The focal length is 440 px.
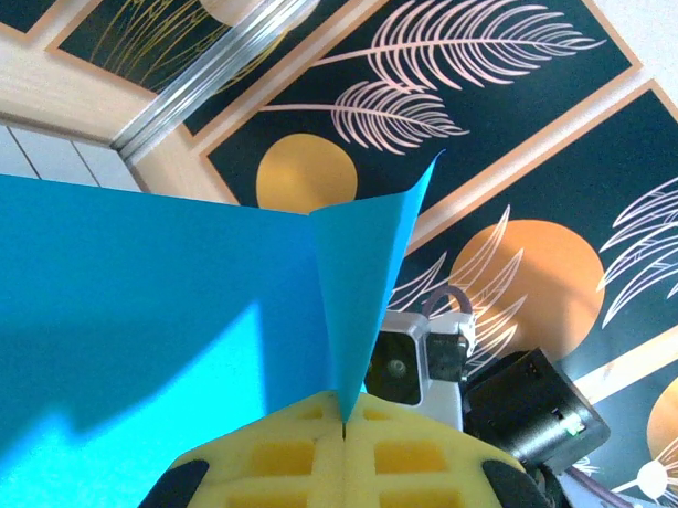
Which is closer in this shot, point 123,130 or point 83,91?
point 83,91

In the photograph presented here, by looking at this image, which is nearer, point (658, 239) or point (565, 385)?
point (565, 385)

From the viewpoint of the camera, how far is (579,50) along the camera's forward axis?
644mm

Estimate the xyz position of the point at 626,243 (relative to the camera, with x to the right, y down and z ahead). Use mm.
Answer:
(427, -15, 650)

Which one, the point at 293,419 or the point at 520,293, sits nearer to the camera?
the point at 293,419

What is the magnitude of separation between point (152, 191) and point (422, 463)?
32.72 inches

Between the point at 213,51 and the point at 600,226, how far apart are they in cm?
67.8

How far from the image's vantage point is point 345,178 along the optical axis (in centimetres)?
73.8

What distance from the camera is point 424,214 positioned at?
2.338 feet

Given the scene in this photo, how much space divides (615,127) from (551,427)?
1.836ft

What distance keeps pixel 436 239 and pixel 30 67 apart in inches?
23.99

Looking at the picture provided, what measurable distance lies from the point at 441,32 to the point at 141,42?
0.451 meters

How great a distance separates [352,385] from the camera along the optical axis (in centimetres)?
8.5

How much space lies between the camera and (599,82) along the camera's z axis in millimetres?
643

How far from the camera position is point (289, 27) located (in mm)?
736

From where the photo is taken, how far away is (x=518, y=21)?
25.92 inches

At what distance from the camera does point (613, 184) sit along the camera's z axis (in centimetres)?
64.9

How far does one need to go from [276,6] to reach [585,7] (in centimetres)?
47.1

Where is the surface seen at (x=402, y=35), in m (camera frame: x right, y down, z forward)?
(0.101, -0.349, 0.699)

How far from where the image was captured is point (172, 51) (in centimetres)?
67.7

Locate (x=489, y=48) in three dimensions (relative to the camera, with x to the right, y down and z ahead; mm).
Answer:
(231, -316, 671)

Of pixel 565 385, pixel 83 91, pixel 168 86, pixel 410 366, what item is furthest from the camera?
pixel 168 86

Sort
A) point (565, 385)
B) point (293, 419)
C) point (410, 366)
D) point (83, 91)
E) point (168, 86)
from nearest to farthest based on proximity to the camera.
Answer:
point (293, 419) → point (410, 366) → point (565, 385) → point (83, 91) → point (168, 86)
